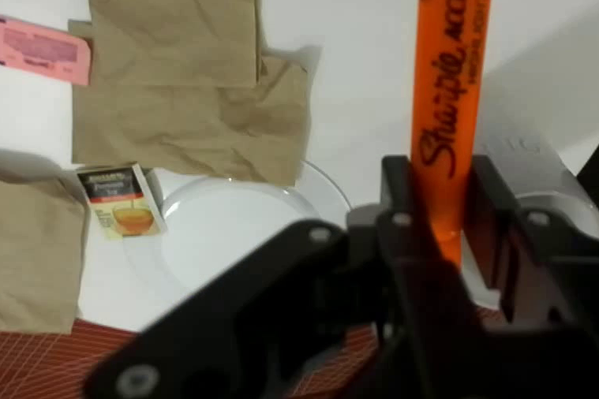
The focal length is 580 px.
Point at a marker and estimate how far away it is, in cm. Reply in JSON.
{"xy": [455, 26], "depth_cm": 12.8}
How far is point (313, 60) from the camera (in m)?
0.398
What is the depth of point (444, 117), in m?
0.139
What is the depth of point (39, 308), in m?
0.506
